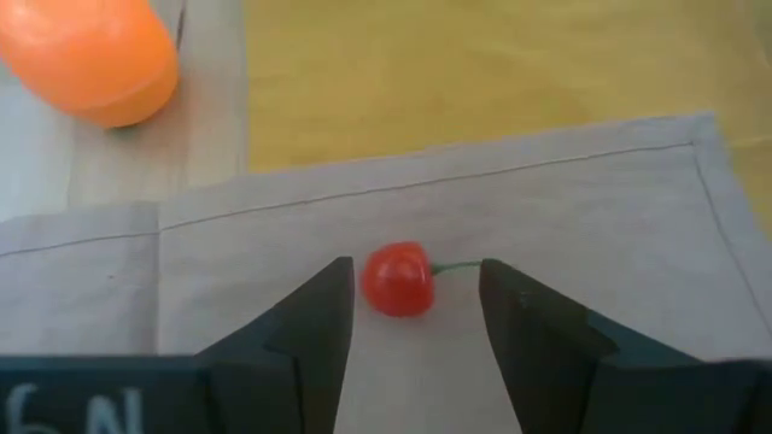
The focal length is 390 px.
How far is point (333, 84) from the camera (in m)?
0.168
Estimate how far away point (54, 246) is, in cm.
14.8
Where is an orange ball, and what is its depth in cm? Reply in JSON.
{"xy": [87, 48], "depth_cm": 12.9}
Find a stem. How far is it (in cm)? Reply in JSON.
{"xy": [446, 265], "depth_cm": 14.9}
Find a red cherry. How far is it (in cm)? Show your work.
Location: (398, 281)
Endpoints: (397, 244), (397, 316)
Size in pixels = 316 - 244 = 72 px
True size ≈ 2.4 cm
Depth = focal length · true size / size in pixels = 390 · 2.4 / 72 = 13.0 cm
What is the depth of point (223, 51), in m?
0.173
